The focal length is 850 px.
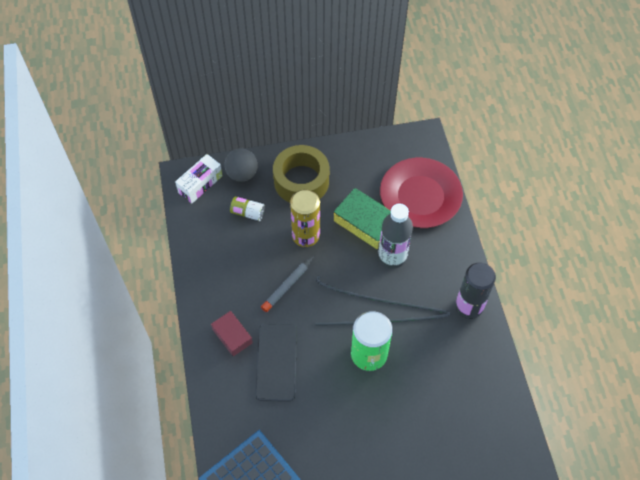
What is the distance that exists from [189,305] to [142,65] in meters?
1.720

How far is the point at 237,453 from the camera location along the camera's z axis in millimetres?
1443

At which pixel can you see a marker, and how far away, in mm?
(286, 285), 1600 mm

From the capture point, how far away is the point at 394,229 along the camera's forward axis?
4.993ft

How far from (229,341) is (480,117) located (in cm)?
172.9

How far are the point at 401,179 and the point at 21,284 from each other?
0.814m

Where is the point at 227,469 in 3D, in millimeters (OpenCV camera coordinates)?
(-157, 388, 1433)

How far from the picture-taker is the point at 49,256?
54.74 inches

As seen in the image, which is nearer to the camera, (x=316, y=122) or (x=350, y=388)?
(x=350, y=388)

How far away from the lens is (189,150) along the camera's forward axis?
2283 mm

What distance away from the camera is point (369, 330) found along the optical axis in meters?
1.440

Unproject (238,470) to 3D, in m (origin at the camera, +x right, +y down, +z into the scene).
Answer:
(-0.138, 0.389, 1.429)

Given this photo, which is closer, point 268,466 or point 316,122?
point 268,466

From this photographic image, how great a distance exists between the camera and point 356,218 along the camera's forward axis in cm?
164.8

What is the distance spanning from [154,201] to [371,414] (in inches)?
59.87

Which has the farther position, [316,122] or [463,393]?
[316,122]

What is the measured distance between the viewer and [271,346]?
1.548 metres

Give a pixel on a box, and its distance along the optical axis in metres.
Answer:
[199, 178], 1.684 metres

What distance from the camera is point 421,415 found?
149.4 centimetres
